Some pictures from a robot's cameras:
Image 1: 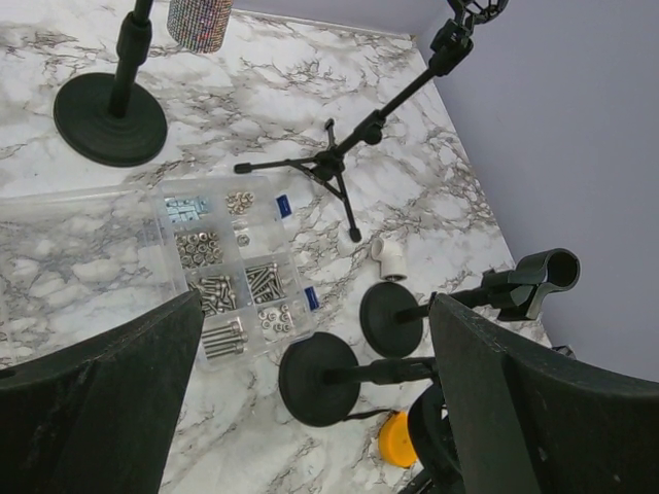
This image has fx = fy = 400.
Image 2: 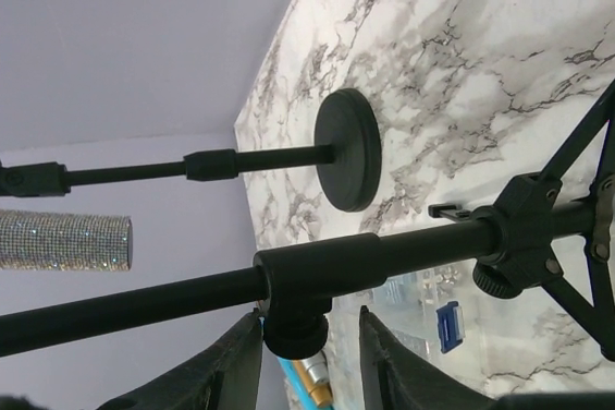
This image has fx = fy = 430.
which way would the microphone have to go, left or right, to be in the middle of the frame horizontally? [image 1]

right

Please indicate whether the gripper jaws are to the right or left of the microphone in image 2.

right

